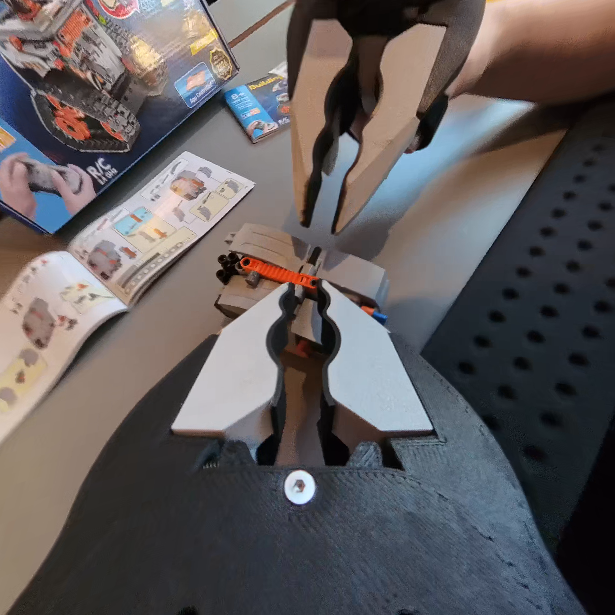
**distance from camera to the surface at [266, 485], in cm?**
~5.0 cm

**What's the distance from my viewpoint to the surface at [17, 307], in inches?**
~10.0 in

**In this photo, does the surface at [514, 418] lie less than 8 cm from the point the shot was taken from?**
no

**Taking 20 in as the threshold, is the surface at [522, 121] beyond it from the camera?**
no

